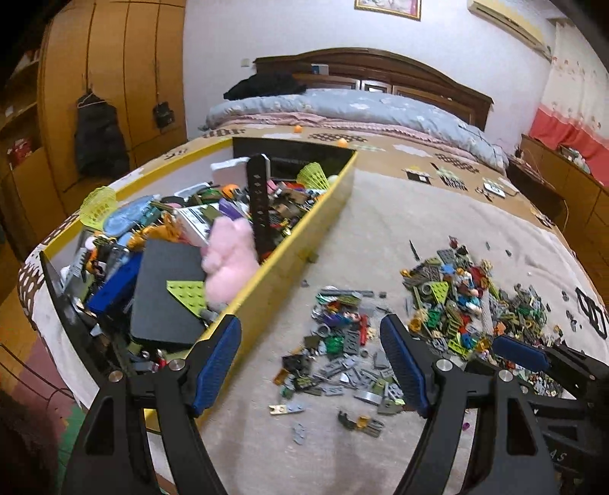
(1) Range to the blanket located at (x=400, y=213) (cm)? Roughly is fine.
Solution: approximately 42cm
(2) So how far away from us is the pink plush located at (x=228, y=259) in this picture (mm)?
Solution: approximately 186mm
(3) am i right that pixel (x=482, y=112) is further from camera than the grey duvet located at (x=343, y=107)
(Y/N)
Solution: Y
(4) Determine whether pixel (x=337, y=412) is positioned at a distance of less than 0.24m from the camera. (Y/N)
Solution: Y
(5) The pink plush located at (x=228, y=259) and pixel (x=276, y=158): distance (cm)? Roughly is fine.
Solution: approximately 38cm
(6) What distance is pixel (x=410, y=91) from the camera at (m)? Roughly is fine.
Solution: approximately 1.42m
